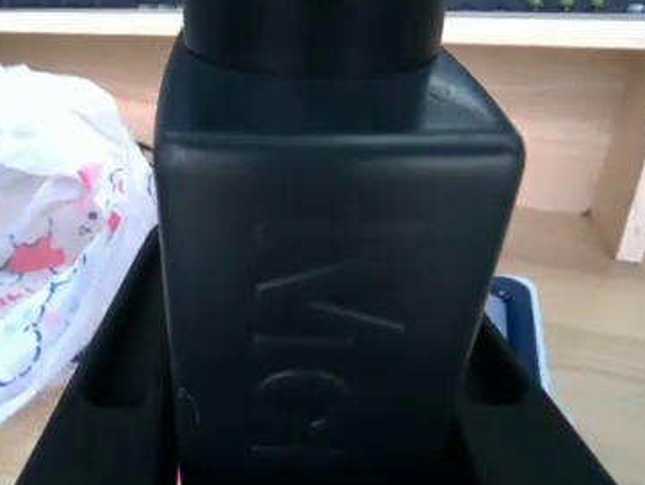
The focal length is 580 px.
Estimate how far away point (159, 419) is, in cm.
7.6
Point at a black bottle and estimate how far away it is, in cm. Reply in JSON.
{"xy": [341, 157], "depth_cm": 5.5}
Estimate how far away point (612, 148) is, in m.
0.467
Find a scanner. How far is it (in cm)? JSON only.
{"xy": [302, 373], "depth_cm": 6.9}
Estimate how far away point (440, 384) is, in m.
0.070
